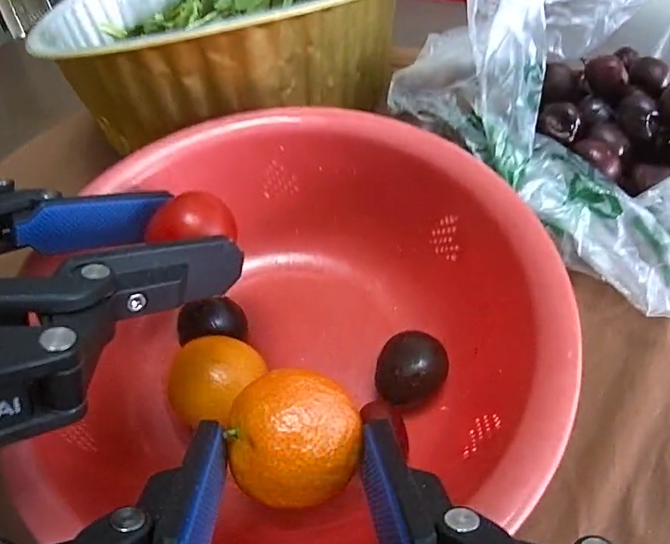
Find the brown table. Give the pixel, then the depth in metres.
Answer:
(668, 508), 0.123 metres

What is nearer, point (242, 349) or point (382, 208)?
point (242, 349)

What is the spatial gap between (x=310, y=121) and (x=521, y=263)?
97 millimetres

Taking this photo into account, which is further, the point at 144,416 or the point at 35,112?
the point at 35,112

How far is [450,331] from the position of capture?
0.160 metres

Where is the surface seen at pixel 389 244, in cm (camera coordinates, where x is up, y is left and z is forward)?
(1.1, -2.2, 18.3)

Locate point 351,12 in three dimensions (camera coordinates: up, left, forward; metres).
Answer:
(0.123, -0.010, 0.194)

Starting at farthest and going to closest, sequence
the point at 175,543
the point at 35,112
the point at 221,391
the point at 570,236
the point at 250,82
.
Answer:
the point at 35,112, the point at 250,82, the point at 570,236, the point at 221,391, the point at 175,543

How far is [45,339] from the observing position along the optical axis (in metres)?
0.077

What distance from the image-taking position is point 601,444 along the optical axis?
0.469ft

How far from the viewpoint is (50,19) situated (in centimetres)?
22.4

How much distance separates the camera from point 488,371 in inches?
5.14

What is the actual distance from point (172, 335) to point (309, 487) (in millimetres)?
100

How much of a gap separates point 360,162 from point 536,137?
79mm

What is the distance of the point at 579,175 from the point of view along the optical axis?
0.540 feet

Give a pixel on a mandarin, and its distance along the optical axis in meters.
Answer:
(294, 437), 0.102 meters

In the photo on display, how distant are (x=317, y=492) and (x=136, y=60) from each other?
0.179 metres

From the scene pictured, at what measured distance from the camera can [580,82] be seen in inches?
8.76

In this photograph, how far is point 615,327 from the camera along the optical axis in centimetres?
17.3
